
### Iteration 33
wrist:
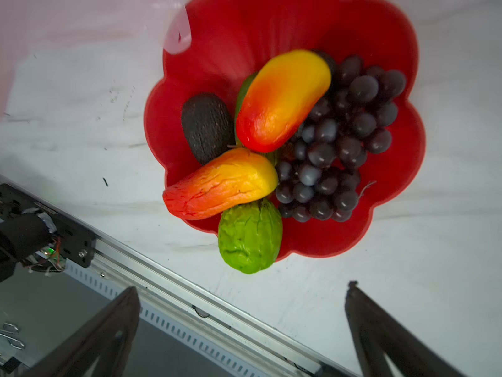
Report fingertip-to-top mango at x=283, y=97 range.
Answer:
4.7 inches
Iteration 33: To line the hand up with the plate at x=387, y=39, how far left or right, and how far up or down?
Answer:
4.6 inches right / 4.1 inches up
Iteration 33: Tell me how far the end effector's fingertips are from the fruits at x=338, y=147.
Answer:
4.7 inches

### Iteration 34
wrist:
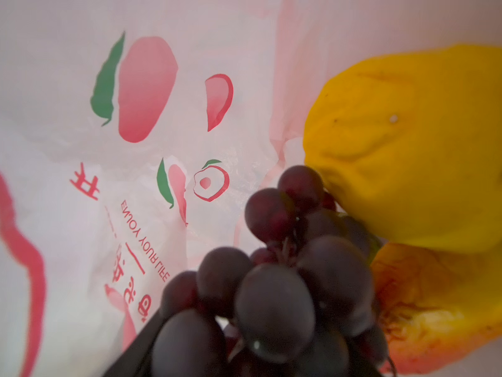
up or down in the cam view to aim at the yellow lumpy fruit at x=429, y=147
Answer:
up
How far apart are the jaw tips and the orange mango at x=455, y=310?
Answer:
3.4 inches
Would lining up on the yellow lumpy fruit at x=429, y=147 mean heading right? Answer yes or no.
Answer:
yes

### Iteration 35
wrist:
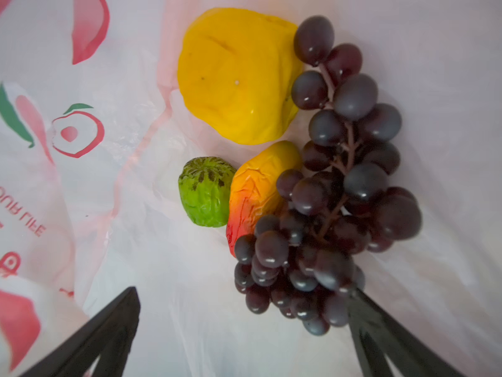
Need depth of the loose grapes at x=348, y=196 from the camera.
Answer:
4.3 inches
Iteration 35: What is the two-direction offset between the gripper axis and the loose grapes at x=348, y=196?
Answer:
2.3 inches right / 1.2 inches up
